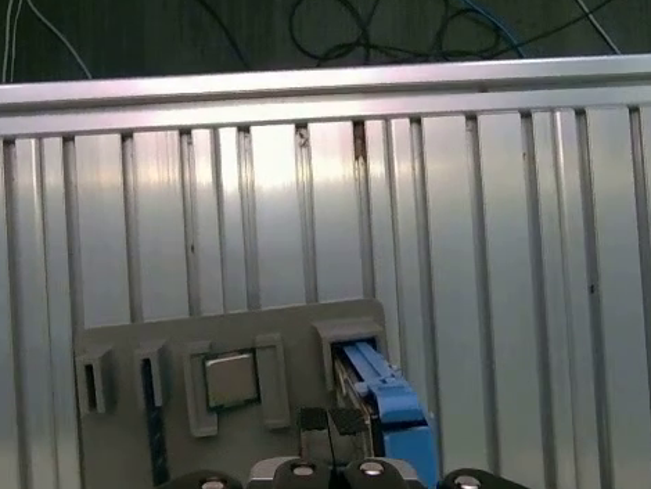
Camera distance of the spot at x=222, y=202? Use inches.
About 14.7 in.
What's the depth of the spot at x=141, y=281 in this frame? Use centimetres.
About 36.9 cm.
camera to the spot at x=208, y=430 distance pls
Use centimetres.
About 35.4 cm.
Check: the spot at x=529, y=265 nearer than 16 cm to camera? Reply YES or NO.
NO.
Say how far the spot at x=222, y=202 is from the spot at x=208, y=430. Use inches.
About 5.9 in.
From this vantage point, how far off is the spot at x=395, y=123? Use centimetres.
About 38.3 cm.
